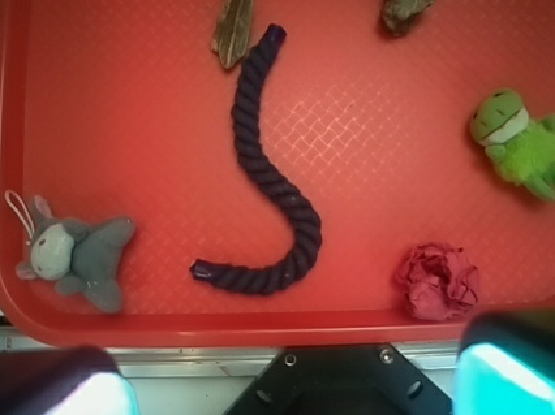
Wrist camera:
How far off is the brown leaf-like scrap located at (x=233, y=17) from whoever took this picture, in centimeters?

Close to 27.1 centimeters.

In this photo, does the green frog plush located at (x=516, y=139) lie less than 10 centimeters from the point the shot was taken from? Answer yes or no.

No.

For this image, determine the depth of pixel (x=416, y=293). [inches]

Looks like 9.9 inches.

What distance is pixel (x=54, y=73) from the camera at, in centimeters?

Roughly 28.7 centimeters.

